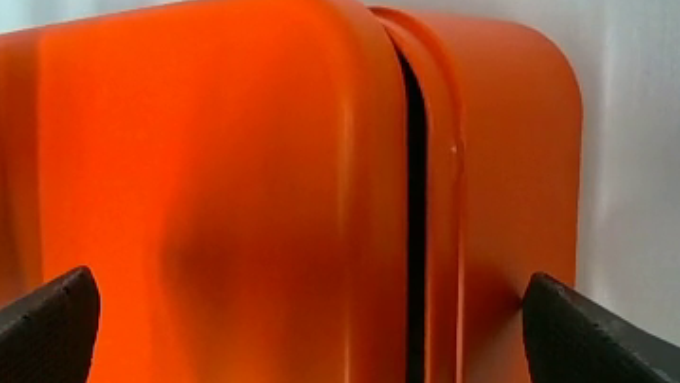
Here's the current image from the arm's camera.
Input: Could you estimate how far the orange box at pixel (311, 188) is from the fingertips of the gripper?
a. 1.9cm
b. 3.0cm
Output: b. 3.0cm
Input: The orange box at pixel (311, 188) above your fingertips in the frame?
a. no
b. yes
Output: b. yes
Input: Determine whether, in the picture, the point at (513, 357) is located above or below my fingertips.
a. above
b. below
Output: b. below
